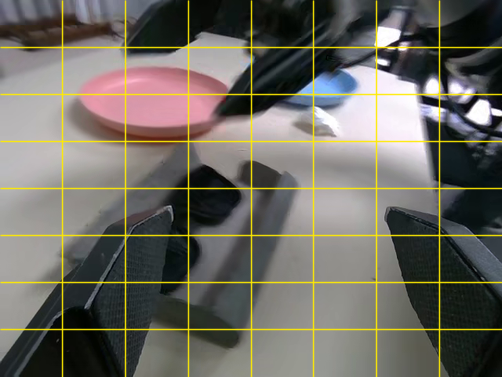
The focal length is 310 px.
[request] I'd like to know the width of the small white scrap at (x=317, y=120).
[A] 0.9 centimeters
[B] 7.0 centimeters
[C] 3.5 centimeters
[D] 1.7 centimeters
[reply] C
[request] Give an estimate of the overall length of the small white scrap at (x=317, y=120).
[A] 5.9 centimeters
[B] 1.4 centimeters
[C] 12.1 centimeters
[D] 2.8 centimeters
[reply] A
